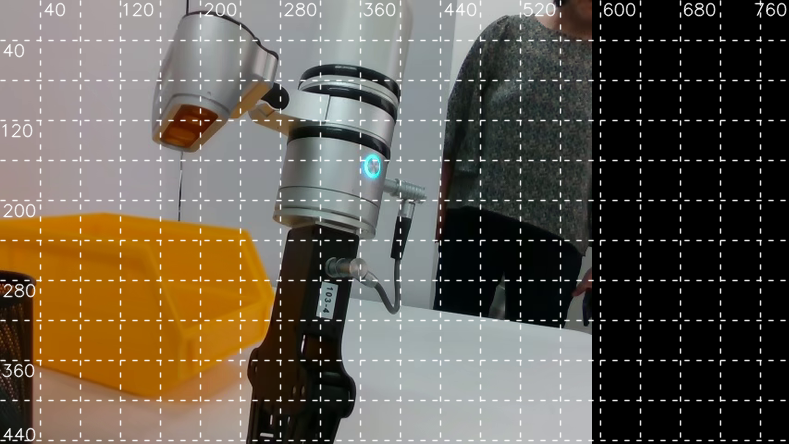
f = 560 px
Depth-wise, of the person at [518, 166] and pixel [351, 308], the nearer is pixel [351, 308].
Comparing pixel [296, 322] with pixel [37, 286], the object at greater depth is pixel [37, 286].
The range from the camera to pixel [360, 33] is 29.5cm.
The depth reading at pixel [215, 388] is 46.4cm.
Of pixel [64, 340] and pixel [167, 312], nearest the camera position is pixel [167, 312].
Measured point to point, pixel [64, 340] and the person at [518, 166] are 96.9cm apart.
